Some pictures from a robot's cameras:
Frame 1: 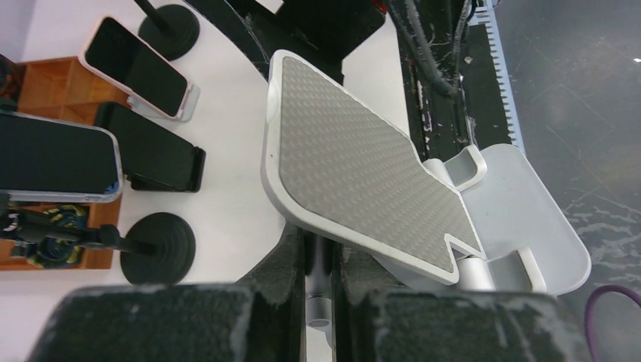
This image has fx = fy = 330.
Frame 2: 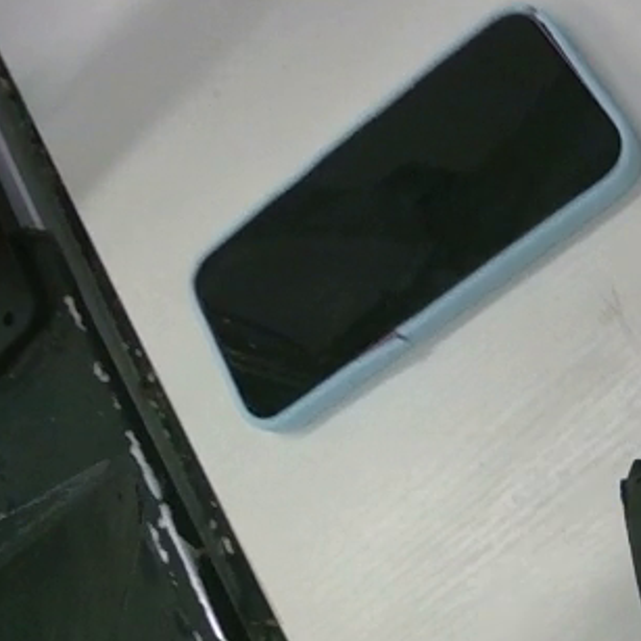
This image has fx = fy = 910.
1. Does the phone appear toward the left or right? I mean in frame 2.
Right.
